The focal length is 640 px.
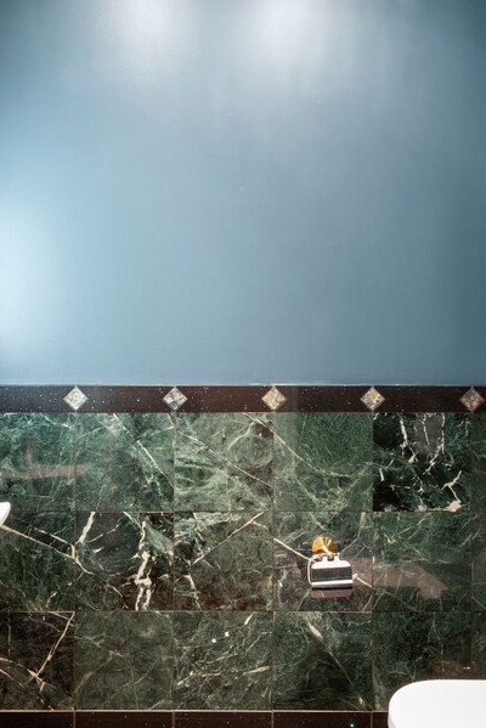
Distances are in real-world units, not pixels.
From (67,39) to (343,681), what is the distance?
2.24 metres

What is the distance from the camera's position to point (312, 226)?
2.11m

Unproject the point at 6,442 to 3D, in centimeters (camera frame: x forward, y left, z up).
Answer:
(198, 76, -25)

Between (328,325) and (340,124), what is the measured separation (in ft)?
2.11

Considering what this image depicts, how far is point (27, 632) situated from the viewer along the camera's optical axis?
76.7 inches

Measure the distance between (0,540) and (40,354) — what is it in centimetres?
61

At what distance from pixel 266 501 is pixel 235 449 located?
0.19m

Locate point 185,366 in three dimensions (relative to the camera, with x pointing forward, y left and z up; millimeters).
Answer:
(2048, 188, -10)

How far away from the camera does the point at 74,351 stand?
6.64 feet

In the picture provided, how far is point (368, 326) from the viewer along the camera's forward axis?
210 cm

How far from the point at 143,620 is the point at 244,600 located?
33 centimetres

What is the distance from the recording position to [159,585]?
1.99 m

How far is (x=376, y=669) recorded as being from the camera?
2.03 meters

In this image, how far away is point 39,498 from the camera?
1976mm

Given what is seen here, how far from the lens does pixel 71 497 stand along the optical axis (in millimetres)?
1979

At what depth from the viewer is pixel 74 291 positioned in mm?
2034

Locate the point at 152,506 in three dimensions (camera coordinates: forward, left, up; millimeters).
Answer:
(2001, 290, -455)

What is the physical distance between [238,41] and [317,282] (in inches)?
31.8
